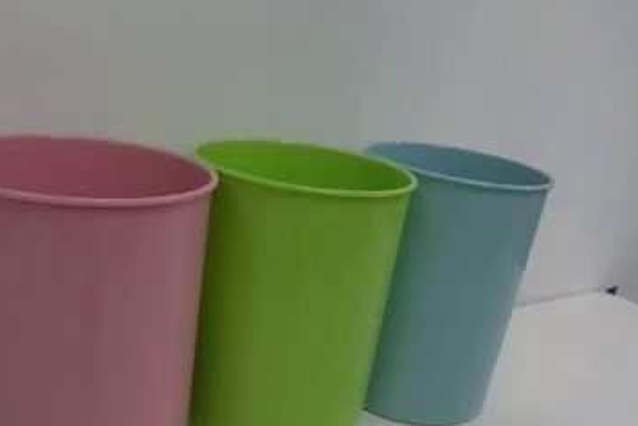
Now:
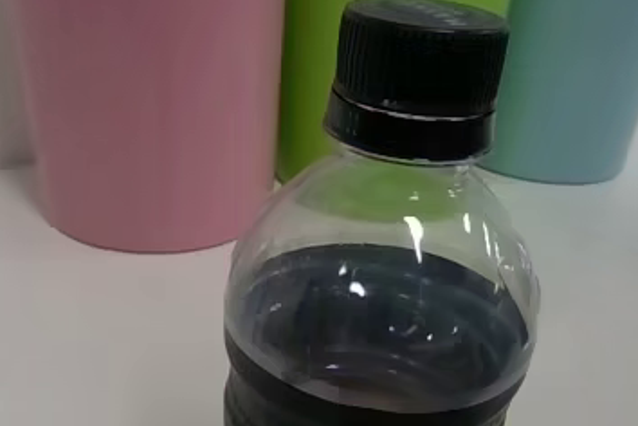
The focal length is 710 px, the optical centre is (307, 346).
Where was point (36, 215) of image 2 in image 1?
out of view
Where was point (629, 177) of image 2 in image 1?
[490, 413]
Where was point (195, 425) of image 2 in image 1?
out of view
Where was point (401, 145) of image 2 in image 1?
out of view
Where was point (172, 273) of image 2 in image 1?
out of view
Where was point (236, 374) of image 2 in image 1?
out of view
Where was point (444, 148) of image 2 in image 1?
out of view
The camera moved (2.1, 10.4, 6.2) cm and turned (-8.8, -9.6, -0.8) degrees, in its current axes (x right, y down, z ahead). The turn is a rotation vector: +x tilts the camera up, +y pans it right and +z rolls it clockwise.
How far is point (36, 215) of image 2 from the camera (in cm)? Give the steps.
In image 1: out of view, so can't triangulate
Depth ≈ 45.7 cm
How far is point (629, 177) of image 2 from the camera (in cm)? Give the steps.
In image 1: (490, 413)
Lens distortion: small
Without the rotation = (490, 413) rotated by (8.8, 9.6, 0.8) degrees = (623, 308)
Parallax in y = 308 - 177 = 131 px
Pixels from centre = 308 - 346 = -38 px
Depth = (focal length × move down - pixels from centre × move ahead) / parallax = (710 × 10.4 - (-38) × 6.2) / 131 = (7384 - (-235.6)) / 131 = 7619.6 / 131 = 58.2 cm
